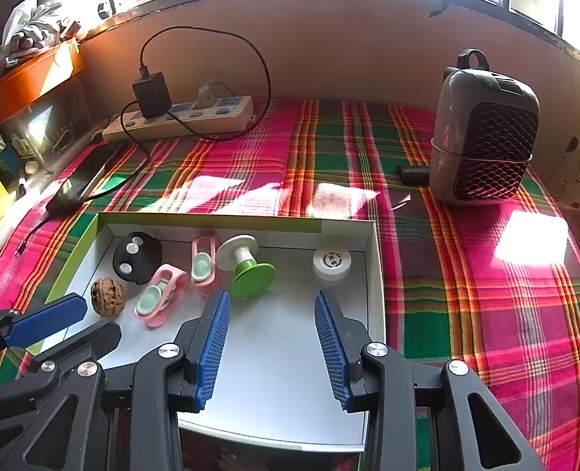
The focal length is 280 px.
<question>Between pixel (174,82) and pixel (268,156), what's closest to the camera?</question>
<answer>Pixel (268,156)</answer>
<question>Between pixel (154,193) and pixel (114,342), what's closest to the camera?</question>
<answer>Pixel (114,342)</answer>
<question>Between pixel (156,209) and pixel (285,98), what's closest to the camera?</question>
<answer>Pixel (156,209)</answer>
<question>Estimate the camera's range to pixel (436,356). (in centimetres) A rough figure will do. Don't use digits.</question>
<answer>Sixteen centimetres</answer>
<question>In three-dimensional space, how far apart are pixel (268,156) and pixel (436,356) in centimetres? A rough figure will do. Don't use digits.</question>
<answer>Twenty-six centimetres</answer>
